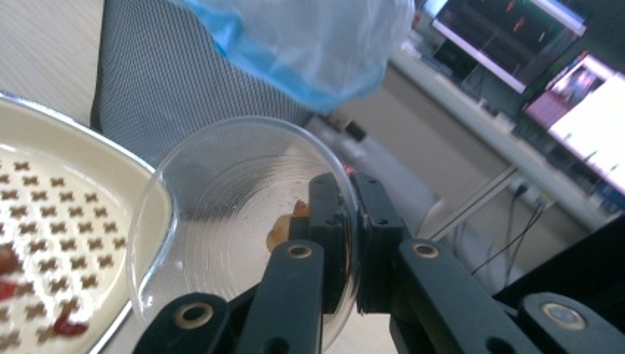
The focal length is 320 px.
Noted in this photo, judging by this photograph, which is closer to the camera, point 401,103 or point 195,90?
point 195,90

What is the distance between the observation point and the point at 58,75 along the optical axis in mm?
369

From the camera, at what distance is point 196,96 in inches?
9.12

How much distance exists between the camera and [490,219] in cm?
144.8

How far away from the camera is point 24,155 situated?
0.17m

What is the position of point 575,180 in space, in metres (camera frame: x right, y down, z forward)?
(1.191, 0.018, 1.435)

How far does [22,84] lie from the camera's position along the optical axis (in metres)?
0.34

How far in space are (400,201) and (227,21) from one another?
1928mm

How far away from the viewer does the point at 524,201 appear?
4.457ft

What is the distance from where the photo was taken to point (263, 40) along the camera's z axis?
7.52 inches

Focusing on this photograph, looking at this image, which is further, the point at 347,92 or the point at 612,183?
the point at 612,183

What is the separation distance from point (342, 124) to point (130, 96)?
2.03m

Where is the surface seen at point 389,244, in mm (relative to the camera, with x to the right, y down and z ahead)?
(19, 16, 76)

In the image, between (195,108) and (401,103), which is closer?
(195,108)

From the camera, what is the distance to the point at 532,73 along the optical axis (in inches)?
59.80

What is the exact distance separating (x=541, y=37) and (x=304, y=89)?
1.75 m

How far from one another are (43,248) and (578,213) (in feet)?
5.38
